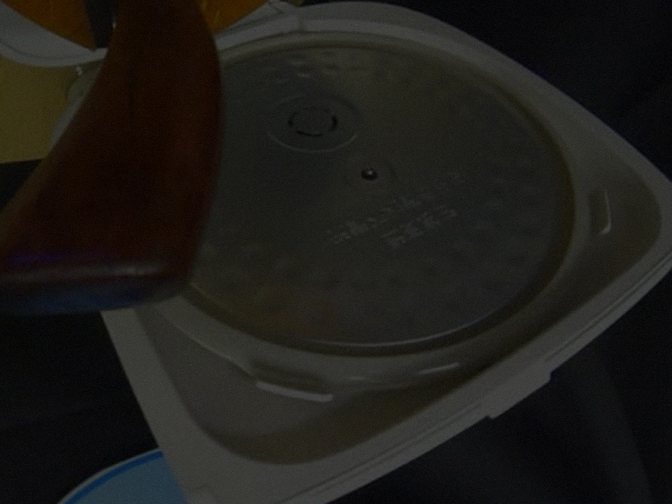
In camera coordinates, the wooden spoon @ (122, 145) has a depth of 6.7 cm.
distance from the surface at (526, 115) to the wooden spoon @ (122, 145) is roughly 22.7 cm
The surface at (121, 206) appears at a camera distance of 6.2 cm.
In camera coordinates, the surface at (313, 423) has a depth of 15.1 cm.
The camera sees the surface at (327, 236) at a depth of 19.4 cm.
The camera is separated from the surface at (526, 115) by 24.5 cm.
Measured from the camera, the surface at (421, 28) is 27.3 cm away.
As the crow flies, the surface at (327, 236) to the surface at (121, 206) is 13.4 cm.
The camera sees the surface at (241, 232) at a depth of 19.1 cm.
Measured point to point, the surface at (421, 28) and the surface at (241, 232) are 17.8 cm apart.
